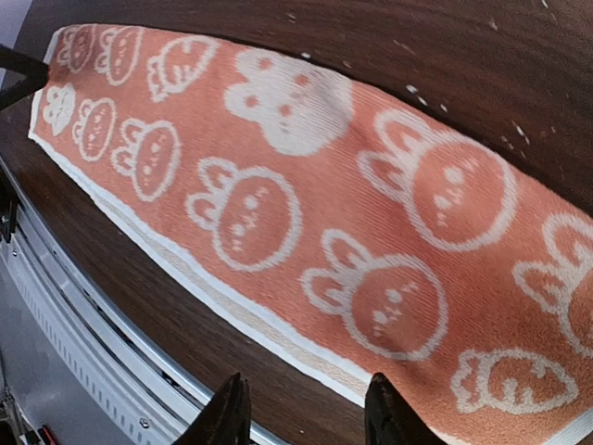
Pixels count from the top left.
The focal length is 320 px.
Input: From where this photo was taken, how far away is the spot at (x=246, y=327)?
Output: 15.6 cm or so.
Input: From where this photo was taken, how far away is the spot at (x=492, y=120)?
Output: 11.2 cm or so.
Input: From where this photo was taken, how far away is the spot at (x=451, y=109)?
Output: 11.8 cm or so.
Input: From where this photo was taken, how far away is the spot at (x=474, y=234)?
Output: 10.9 cm or so.
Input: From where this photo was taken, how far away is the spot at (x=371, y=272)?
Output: 12.6 cm or so.
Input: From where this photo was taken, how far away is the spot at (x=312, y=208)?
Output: 13.5 cm or so.
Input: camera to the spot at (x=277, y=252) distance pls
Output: The camera is 14.3 cm from the spot at (x=277, y=252).
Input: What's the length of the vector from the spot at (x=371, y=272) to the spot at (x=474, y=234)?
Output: Roughly 4.5 cm.
